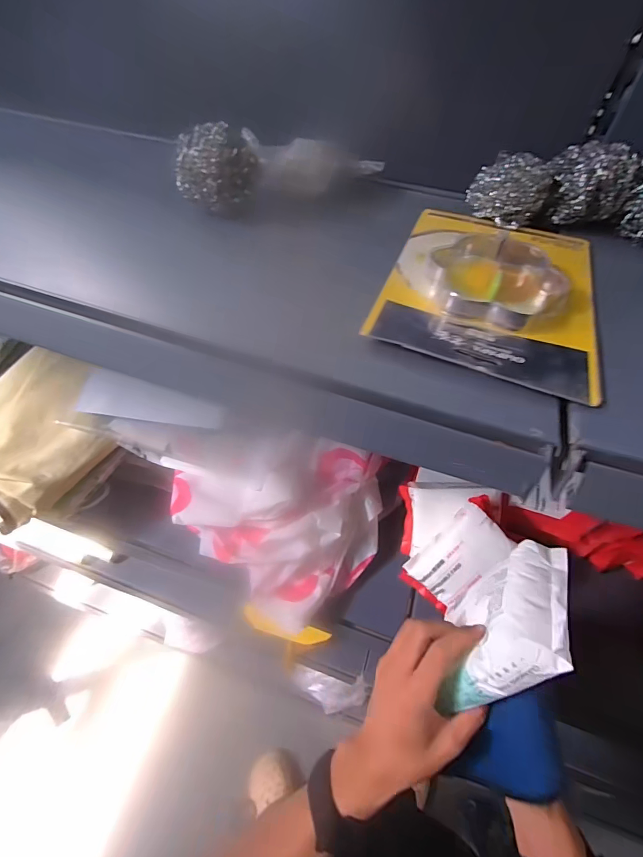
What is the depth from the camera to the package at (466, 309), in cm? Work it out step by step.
Edge pixels: (362, 325), (603, 401)
True span parallel to the image plane ≈ 18.2 cm
Apparent span = √((603 − 362)² + (401 − 325)²) = 253 px
Focal length ≈ 400 px
Distance from the camera = focal length × true span ÷ apparent span = 400 × 18.2 ÷ 253 = 28.8 cm
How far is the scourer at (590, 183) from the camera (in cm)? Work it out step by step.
Edge pixels: (550, 162), (642, 162)
True span parallel to the image plane ≈ 7.7 cm
Apparent span = 642 − 550 = 92 px
Distance from the camera = focal length × true span ÷ apparent span = 400 × 7.7 ÷ 92 = 33.5 cm
